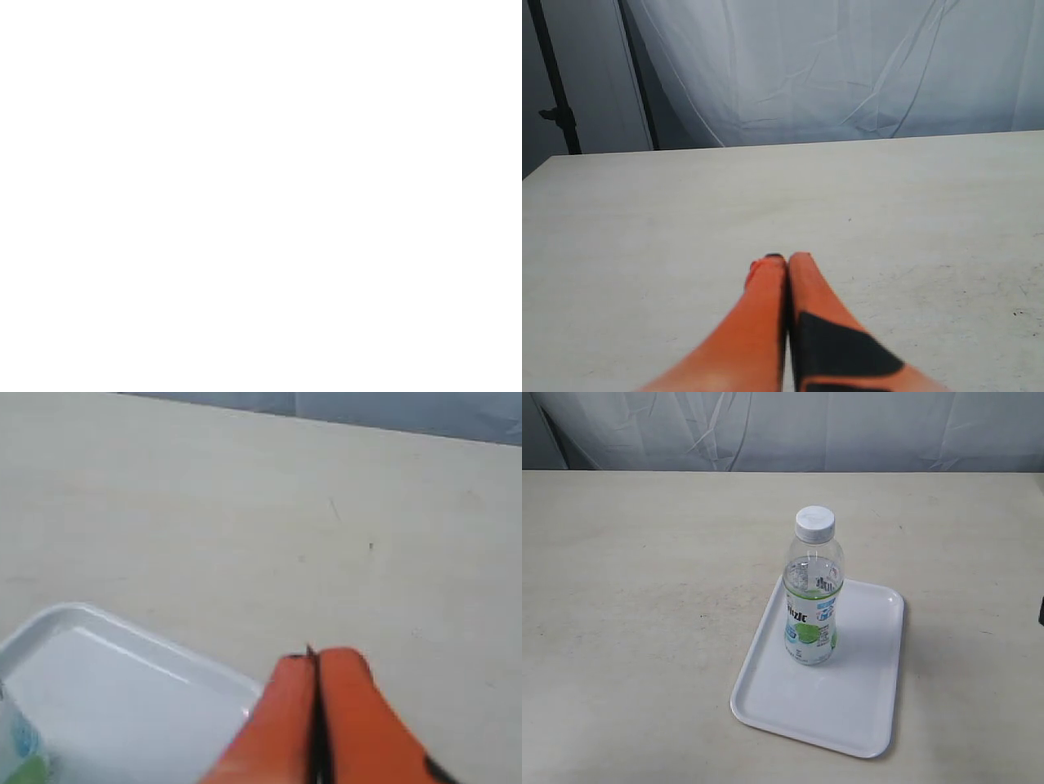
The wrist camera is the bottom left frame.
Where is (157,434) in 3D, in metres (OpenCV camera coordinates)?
(-0.107, -0.158, 0.667)

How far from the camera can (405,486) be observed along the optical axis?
58.9cm

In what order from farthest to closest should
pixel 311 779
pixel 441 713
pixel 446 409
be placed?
pixel 446 409 → pixel 441 713 → pixel 311 779

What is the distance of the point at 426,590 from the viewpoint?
0.495m

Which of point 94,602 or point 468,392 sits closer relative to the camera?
point 94,602

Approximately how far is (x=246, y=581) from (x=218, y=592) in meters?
0.023

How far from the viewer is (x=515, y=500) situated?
567 mm

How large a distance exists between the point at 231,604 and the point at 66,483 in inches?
8.84

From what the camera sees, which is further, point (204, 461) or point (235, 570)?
point (204, 461)

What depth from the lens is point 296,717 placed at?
94 millimetres

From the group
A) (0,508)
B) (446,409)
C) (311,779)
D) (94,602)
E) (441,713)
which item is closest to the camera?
(311,779)

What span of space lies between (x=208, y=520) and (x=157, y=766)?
23.0 centimetres

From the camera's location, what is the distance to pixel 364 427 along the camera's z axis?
66.3 centimetres

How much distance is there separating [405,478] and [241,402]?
258 mm

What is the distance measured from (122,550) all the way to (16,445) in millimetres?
207

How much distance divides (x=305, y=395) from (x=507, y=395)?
22.1 centimetres

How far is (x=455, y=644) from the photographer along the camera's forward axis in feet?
1.498

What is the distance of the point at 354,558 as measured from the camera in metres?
0.523

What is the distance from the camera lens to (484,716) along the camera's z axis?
0.415 metres

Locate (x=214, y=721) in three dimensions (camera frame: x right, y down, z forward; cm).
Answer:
(-2.8, 8.3, 42.3)

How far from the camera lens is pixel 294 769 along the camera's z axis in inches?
3.20

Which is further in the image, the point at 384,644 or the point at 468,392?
the point at 468,392

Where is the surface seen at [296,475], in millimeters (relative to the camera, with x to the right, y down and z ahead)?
(33, -107, 608)
